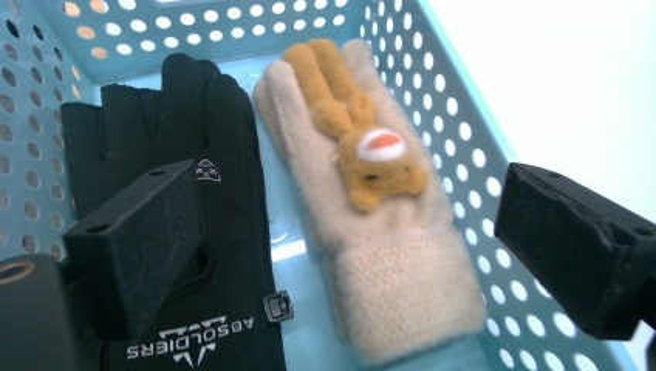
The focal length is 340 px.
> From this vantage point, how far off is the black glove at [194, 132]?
18.4 cm.
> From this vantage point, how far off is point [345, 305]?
16.0 cm.
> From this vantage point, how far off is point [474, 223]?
17.0 cm.
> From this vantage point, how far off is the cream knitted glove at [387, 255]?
16.2 cm.
